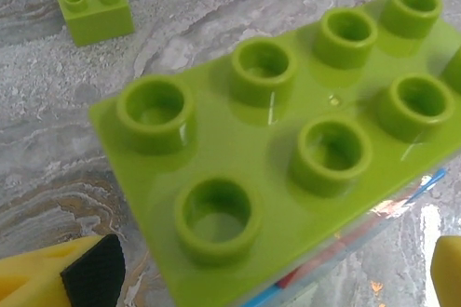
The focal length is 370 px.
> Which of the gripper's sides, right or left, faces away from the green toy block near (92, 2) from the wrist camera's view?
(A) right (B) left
(A) right
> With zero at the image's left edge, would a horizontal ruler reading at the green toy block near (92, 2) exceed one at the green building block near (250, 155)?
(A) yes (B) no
(B) no
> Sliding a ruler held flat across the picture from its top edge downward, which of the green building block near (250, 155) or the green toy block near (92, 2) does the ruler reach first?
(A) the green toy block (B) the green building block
(A) the green toy block
